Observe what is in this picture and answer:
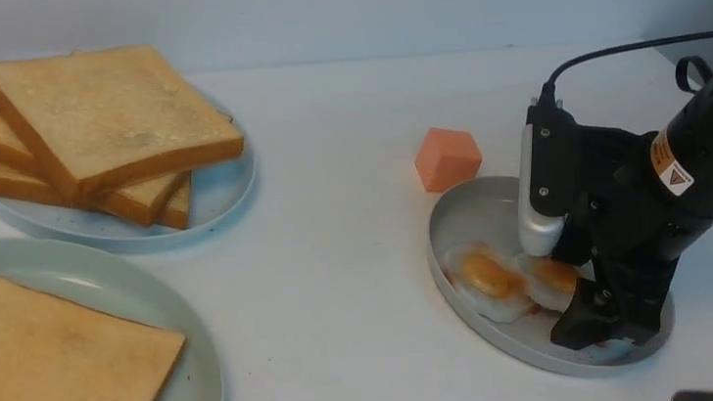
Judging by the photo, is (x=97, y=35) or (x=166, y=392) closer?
(x=166, y=392)

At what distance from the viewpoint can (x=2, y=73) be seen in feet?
1.760

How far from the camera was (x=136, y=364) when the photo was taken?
0.442m

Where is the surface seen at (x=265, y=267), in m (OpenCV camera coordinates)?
(-0.057, 0.042, 0.554)

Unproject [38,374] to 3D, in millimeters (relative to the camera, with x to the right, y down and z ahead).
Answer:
(-151, 83, 424)

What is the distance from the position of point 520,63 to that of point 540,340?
0.396m

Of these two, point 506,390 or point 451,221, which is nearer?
point 506,390

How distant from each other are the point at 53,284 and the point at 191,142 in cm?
11.8

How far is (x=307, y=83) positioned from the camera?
0.737 meters

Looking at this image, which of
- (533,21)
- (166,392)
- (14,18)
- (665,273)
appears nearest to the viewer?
(166,392)

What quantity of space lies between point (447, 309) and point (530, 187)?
0.124m

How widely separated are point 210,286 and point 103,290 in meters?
0.065

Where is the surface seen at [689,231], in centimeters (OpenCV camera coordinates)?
(18.9, 1.8, 49.8)

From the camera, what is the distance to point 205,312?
0.510 metres

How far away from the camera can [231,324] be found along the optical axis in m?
0.510

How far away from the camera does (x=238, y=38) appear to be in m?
0.691

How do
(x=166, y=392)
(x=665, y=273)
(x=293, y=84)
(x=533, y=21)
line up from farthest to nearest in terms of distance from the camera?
1. (x=533, y=21)
2. (x=293, y=84)
3. (x=665, y=273)
4. (x=166, y=392)

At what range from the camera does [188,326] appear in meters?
0.479

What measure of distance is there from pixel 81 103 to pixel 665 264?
0.364 m

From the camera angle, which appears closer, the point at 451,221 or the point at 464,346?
the point at 464,346

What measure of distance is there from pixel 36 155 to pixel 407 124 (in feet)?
1.049

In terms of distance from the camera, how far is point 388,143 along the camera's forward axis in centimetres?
70.4

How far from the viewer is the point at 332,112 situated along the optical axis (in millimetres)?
714
